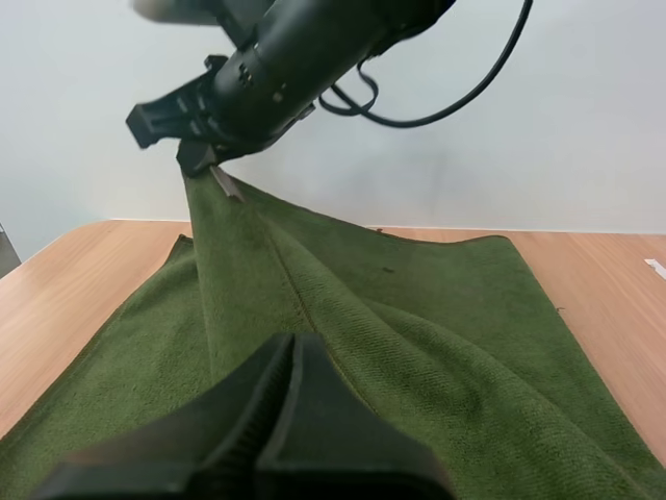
* **point (407, 67) → point (193, 257) length (inches):** 11.4
* **point (309, 67) distance to camera (inches):** 9.0
* **farther item, point (407, 67) vs point (276, 115):** point (407, 67)
* **distance camera to point (641, 464) (inches):** 8.9
* **viewer distance to point (193, 257) (inches):** 16.4
